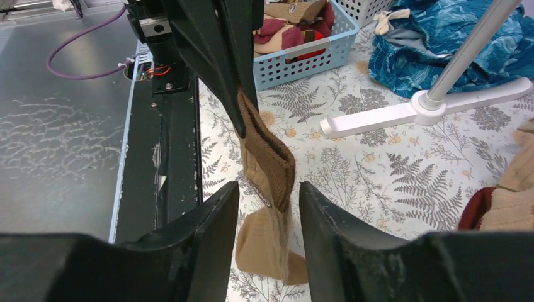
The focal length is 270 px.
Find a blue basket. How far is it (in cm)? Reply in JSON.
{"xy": [275, 72], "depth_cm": 49.7}
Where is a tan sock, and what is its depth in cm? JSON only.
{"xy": [266, 258], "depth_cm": 33.7}
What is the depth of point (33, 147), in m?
0.487
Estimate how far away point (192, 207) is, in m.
0.407
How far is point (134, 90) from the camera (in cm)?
54.7
